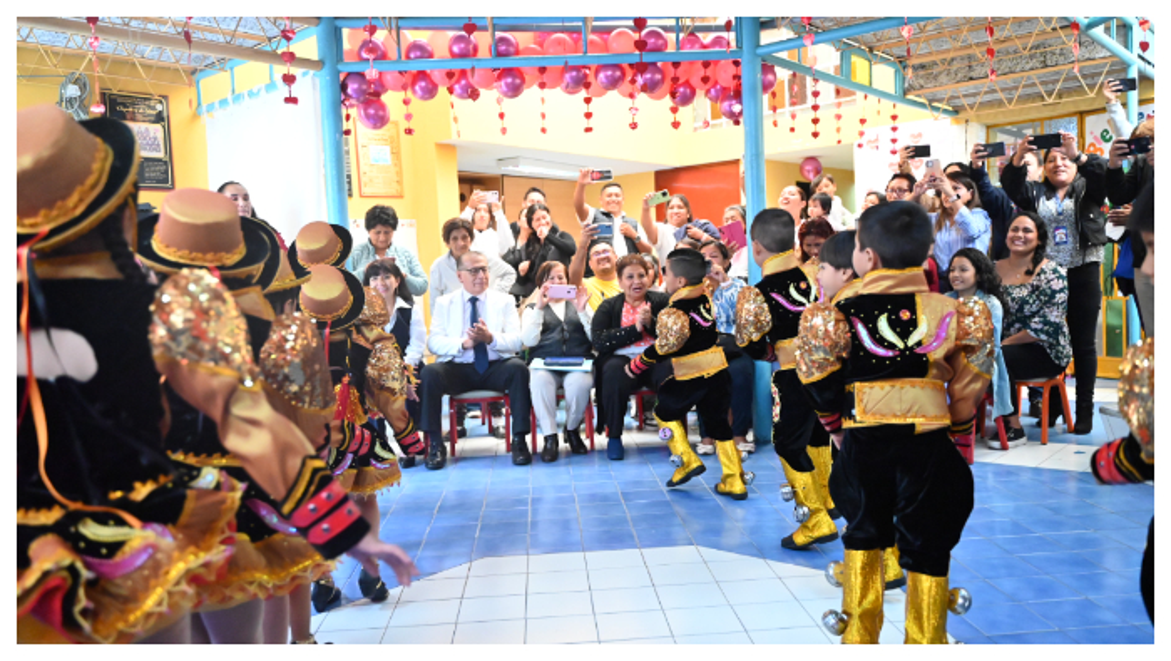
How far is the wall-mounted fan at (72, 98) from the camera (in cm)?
566.8
